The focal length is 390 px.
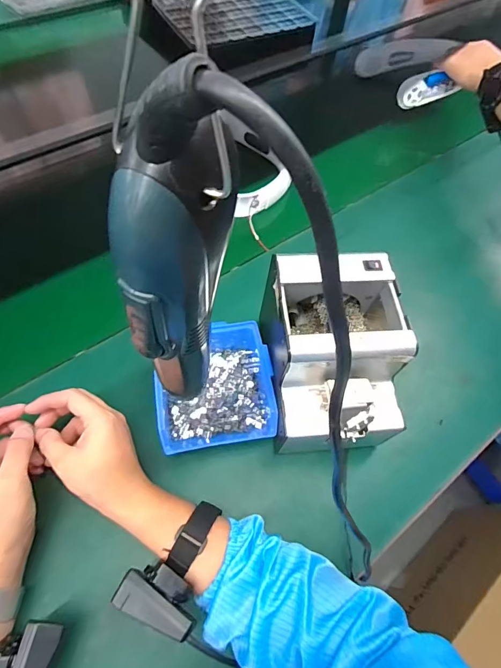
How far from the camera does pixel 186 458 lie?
0.430 metres

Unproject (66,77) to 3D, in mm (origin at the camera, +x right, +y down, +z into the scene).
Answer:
(-490, -683, 1026)

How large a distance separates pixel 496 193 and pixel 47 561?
0.836m

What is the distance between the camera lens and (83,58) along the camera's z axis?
1.022 metres

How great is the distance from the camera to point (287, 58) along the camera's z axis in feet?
3.152

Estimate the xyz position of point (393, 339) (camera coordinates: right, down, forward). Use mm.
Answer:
(134, 5, 361)

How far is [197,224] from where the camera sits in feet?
0.372

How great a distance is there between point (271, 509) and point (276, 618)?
115mm

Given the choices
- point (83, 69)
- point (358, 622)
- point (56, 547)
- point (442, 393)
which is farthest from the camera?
point (83, 69)

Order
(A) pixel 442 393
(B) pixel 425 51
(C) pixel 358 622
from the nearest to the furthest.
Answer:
(C) pixel 358 622
(A) pixel 442 393
(B) pixel 425 51

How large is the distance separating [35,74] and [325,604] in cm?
124.7

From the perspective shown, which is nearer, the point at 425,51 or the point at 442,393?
the point at 442,393

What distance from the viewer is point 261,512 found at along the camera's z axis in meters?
0.415

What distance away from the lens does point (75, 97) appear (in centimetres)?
106.4

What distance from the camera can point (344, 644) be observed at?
0.295 m

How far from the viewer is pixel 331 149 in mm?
818

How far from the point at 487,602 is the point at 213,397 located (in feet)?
2.102

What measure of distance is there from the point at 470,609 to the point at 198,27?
127.0 centimetres

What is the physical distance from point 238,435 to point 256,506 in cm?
7.7

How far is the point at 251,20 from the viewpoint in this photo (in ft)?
2.868

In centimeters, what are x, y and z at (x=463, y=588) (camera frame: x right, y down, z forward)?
(41.2, 49.2, 74.6)

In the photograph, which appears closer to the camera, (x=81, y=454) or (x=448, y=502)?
(x=81, y=454)
